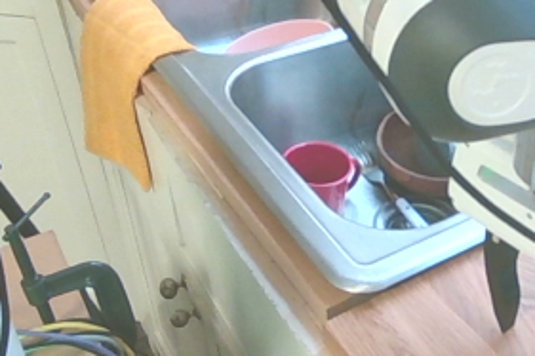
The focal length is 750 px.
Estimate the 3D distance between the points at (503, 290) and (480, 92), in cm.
24.8
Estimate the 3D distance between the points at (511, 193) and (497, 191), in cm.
1.1
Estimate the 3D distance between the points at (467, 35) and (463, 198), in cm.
22.6
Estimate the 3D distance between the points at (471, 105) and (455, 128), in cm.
1.5
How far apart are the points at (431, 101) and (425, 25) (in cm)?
3.7
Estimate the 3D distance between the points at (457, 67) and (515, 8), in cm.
3.7
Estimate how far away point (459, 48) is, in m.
0.345
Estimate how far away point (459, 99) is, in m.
0.359
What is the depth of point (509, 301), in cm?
57.3
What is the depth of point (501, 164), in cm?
50.5
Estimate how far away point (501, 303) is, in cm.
57.1
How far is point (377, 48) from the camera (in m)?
0.380
